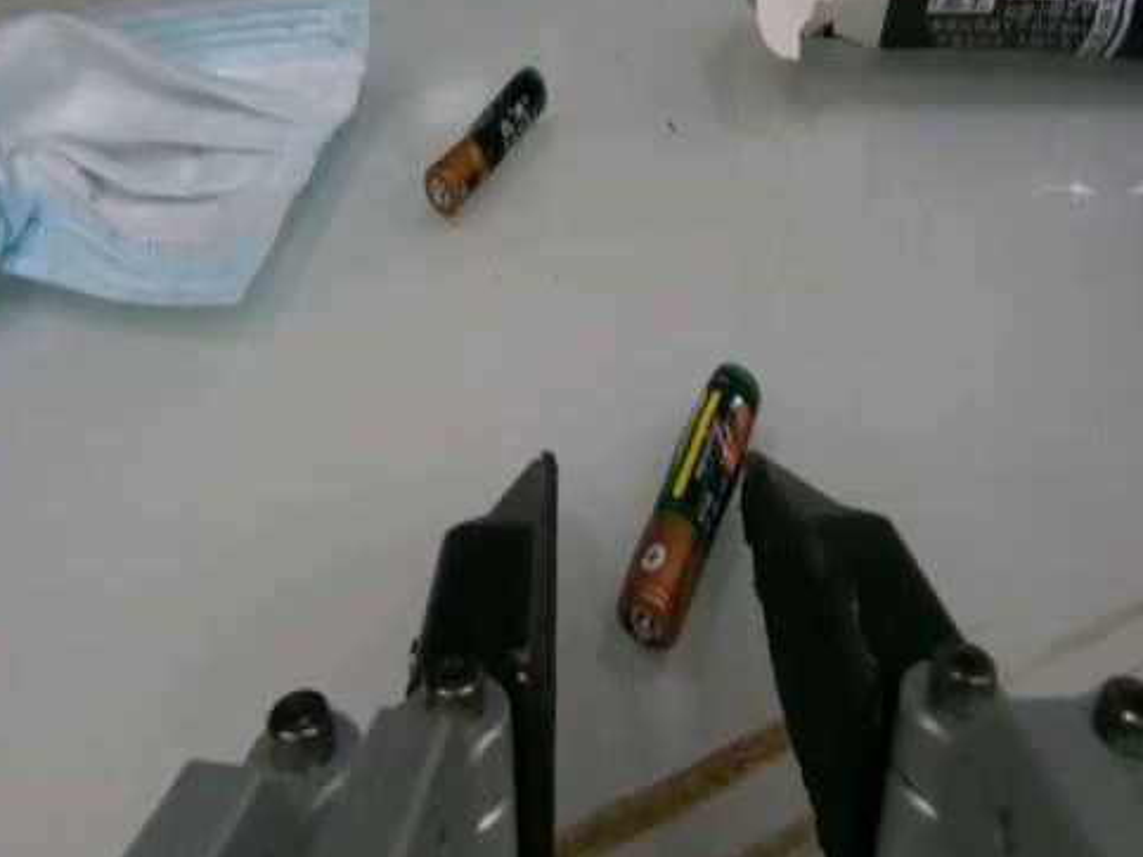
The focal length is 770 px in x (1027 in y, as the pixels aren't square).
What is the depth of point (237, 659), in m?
0.121
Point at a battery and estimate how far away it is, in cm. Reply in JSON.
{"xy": [460, 171], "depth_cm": 17.0}
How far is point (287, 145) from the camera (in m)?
0.190
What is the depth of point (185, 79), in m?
0.212
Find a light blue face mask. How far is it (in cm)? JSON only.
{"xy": [128, 159], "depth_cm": 19.7}
